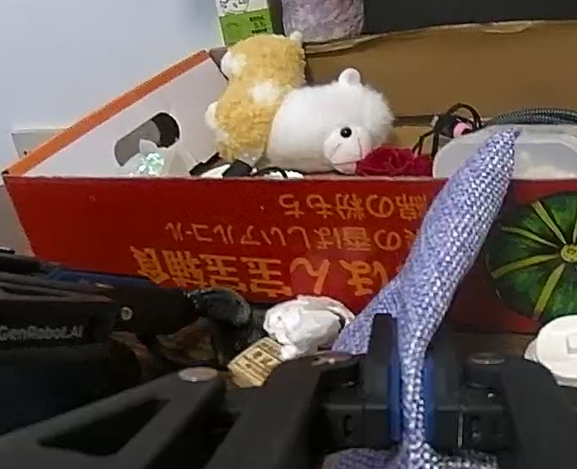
How far does the spot at pixel (226, 452) lie from the point of view of this shot? Roughly is fine. Spell it out. -> Three inches.
Depth comparison between the spot at pixel (410, 225) and the spot at pixel (23, 181): which is farther? -> The spot at pixel (23, 181).
Please determine how far apart the spot at pixel (235, 309) and the spot at pixel (23, 181) are. Roughly is fine. Spell it out. -> Five inches.
